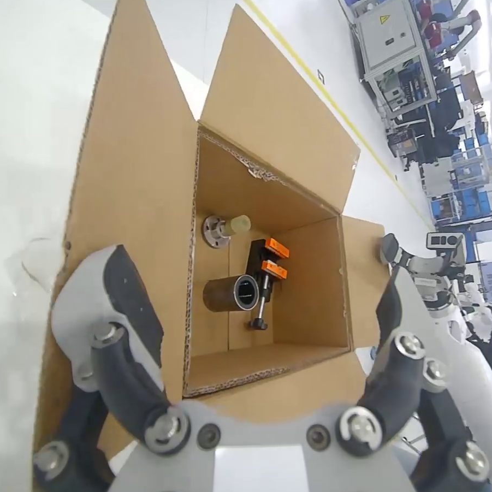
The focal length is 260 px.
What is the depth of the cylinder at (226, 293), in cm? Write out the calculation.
Actual span ≈ 8.5 cm
Edge pixels: (202, 295), (258, 292)
Span in pixels = √((258 − 202)² + (295 − 292)²) = 56 px
Depth = focal length × actual span ÷ span in pixels = 260 × 8.5 ÷ 56 = 39.5 cm
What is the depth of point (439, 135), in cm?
445.6
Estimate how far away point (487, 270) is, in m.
5.487
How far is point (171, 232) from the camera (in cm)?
18.9
